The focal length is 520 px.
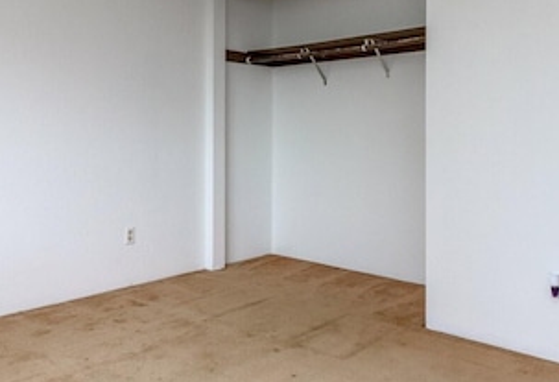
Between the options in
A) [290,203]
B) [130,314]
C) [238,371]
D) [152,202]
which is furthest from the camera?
[290,203]

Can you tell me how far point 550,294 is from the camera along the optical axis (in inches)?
96.5

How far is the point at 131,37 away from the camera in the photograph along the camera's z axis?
3679 millimetres

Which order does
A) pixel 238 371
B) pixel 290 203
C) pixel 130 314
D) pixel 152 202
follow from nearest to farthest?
pixel 238 371
pixel 130 314
pixel 152 202
pixel 290 203

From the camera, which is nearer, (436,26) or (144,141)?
(436,26)

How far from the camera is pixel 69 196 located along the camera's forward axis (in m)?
3.47

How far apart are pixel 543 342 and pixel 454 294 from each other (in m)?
0.47

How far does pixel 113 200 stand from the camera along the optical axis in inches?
145

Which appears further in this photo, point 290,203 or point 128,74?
point 290,203

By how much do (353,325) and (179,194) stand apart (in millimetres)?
1754

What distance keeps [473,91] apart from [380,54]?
3.70 ft

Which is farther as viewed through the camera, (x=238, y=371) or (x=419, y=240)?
(x=419, y=240)

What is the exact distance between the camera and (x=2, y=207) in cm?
319

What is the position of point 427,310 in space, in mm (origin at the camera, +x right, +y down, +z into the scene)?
(822, 651, 2914)

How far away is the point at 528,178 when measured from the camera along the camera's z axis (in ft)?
8.11

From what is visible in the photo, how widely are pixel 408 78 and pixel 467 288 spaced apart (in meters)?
1.66

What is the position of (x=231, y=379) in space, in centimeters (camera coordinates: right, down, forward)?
(-20, 81, 238)

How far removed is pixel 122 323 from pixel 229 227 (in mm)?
1473

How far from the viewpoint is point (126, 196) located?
3.75 metres

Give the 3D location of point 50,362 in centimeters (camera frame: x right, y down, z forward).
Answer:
(-106, 79, 260)

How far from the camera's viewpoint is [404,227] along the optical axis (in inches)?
152

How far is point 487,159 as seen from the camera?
2.60 m

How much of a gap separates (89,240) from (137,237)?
35 centimetres
